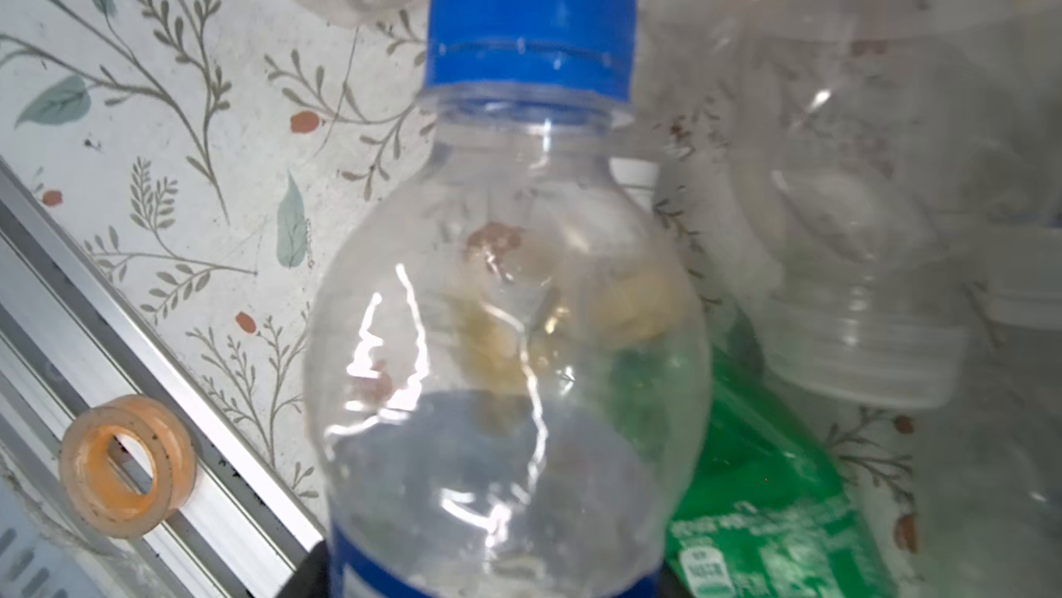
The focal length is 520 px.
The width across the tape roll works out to 2 inches.
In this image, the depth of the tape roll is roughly 8 inches.
